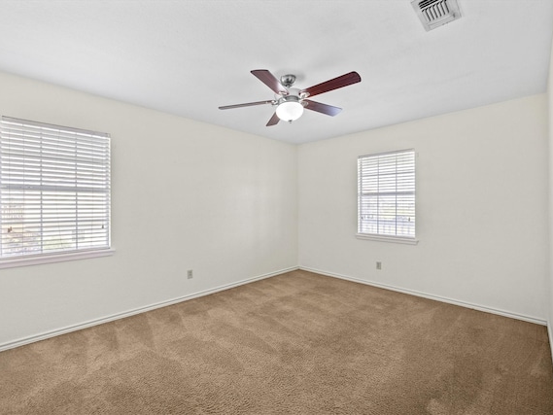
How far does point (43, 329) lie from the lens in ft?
9.02

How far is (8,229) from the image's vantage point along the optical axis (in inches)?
101

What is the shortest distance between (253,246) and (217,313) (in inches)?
61.3

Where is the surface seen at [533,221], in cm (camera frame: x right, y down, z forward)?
(288, 15, 320)

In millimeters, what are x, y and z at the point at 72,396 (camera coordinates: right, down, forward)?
(-1442, 1329, 1944)

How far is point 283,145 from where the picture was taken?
17.6ft

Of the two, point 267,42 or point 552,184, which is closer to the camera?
point 267,42

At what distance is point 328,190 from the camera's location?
5.14 m

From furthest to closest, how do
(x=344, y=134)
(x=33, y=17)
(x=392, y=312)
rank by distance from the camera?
(x=344, y=134) → (x=392, y=312) → (x=33, y=17)

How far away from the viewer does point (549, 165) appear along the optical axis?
2846 millimetres

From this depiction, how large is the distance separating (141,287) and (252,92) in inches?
106

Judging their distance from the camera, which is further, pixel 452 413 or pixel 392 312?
pixel 392 312

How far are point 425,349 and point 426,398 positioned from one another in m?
0.72

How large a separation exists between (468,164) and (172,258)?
13.3ft

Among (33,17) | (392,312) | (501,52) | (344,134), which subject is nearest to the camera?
(33,17)

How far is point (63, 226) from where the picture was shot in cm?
289

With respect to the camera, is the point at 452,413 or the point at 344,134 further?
the point at 344,134

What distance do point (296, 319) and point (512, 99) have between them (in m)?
3.55

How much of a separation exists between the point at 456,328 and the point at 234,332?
234 centimetres

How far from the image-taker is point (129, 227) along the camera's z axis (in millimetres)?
3374

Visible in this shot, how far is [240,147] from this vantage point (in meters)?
4.62

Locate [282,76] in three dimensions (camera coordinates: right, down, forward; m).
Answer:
(0.05, -1.20, 2.56)

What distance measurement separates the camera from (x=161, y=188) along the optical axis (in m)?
3.65
